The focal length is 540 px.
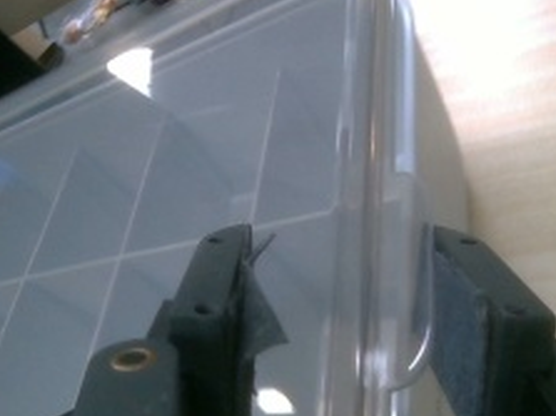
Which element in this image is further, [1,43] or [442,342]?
[1,43]

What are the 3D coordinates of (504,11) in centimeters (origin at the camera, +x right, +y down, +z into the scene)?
(10.6, -9.2, 25.4)

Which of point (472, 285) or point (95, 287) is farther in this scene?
point (95, 287)

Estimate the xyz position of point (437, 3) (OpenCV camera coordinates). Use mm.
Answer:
(82, -105, 282)

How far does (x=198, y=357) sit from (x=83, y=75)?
0.206 m

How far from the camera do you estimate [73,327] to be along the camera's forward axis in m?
0.208

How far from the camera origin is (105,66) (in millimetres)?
240

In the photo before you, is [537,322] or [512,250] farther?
[512,250]

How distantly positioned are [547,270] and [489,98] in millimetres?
85

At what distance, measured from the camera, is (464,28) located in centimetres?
26.2

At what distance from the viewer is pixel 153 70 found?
0.224 m

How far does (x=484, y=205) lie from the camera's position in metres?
0.207

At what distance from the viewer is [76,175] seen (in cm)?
23.8

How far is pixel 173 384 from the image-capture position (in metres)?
0.063

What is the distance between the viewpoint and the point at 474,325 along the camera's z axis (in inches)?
2.92

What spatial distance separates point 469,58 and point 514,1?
0.036m

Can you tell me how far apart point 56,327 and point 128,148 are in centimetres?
7.7

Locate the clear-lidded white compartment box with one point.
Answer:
(133, 245)
